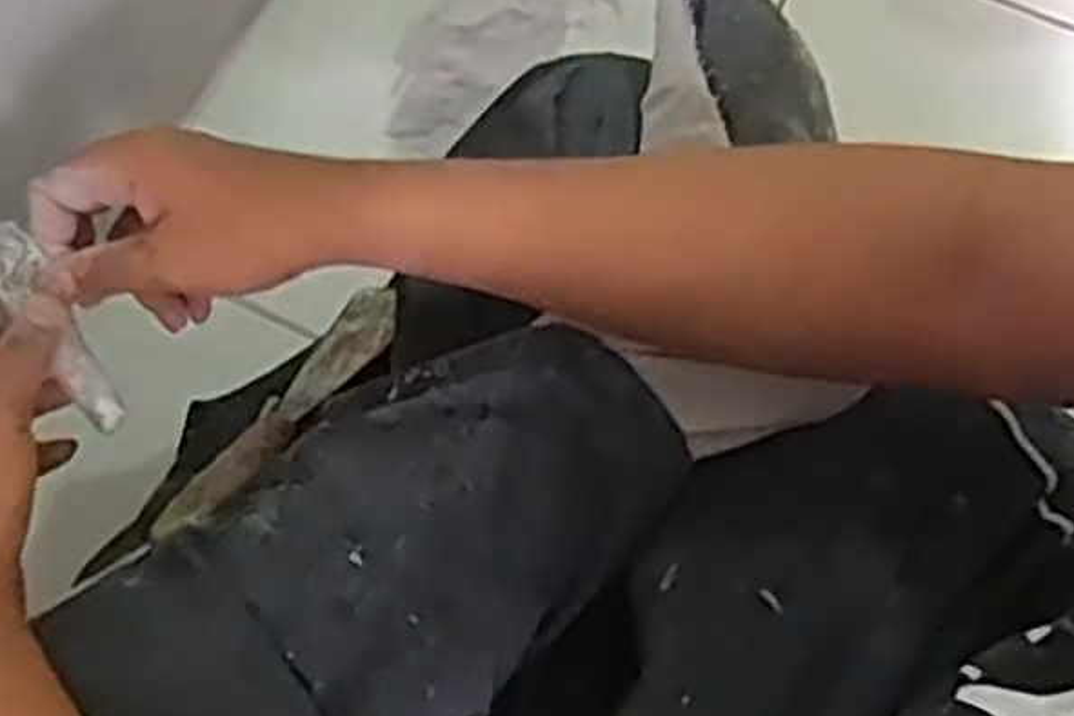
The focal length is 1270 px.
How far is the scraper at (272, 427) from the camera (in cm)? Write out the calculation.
Edges: (386, 286), (158, 541)
True size ≈ 17.6 cm
Apparent size = √((386 - 158)² + (541 - 286)²) = 342 px
Depth = focal length · true size / apparent size = 1270 · 17.6 / 342 = 65.4 cm
